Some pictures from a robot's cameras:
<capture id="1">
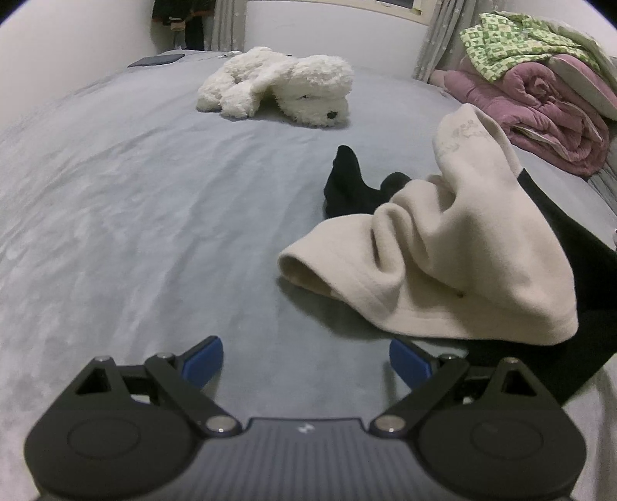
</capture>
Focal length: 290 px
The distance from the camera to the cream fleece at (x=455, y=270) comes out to 16 centimetres.
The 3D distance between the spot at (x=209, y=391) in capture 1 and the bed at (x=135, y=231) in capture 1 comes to 15 centimetres.
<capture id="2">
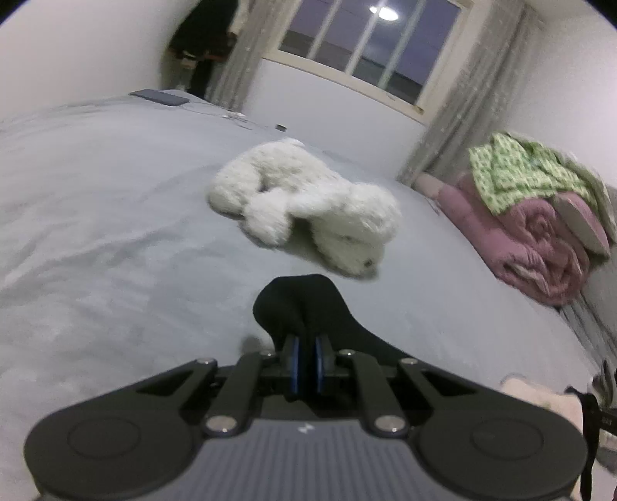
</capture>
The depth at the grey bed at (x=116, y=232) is 26 centimetres.
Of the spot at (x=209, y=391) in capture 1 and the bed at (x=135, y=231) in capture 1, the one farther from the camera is the bed at (x=135, y=231) in capture 1.
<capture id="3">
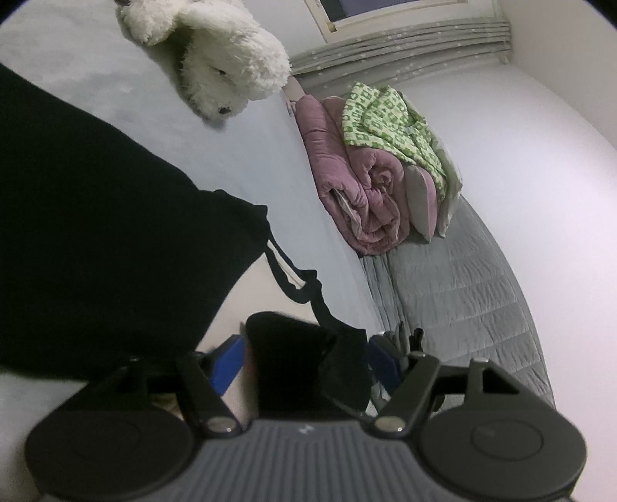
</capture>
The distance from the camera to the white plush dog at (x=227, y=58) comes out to 22 centimetres.
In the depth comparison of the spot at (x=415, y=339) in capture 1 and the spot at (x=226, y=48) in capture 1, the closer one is the spot at (x=415, y=339) in capture 1.
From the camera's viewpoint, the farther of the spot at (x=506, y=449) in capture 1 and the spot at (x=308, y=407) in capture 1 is the spot at (x=308, y=407) in capture 1.
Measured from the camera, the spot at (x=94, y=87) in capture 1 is 65 centimetres away.
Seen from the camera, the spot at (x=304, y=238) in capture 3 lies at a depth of 51 centimetres.
